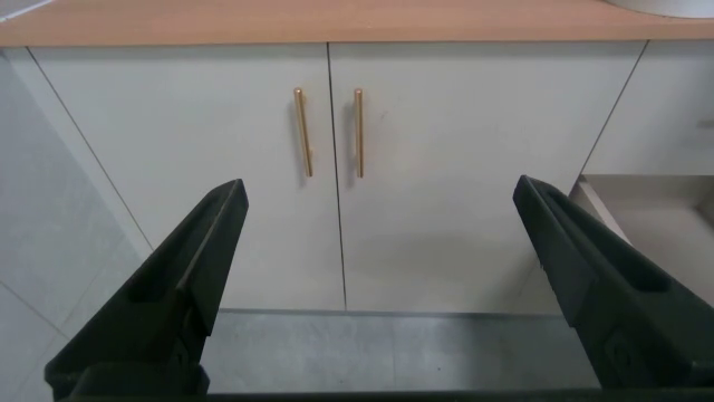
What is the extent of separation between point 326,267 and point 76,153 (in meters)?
0.499

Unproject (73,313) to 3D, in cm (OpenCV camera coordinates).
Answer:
(-48.6, 18.4, 61.4)

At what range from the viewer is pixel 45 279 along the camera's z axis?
0.558 metres

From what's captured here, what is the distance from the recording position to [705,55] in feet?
1.511

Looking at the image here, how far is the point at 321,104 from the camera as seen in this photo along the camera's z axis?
0.521 meters

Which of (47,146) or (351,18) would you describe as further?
(47,146)

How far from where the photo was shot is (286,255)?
30.13 inches

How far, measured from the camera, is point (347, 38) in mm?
442

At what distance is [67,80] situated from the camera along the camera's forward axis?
0.504 metres

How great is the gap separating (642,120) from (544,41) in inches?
8.60

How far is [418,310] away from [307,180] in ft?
1.608

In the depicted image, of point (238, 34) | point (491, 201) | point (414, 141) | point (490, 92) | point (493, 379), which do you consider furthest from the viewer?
point (493, 379)

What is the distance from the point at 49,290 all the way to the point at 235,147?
1.224ft

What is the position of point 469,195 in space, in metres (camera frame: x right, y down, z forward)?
(0.199, -0.018, 0.639)

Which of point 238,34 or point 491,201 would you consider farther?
point 491,201

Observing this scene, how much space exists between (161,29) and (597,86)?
584 mm

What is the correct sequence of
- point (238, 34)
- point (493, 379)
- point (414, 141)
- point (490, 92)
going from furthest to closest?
point (493, 379) → point (414, 141) → point (490, 92) → point (238, 34)

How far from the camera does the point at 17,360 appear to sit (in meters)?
0.516

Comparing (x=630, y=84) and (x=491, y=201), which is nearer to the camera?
(x=630, y=84)

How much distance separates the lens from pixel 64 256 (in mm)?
591

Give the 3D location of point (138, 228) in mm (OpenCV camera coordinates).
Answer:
(-430, 43, 713)

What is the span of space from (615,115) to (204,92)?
1.952 feet

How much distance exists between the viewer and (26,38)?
459mm
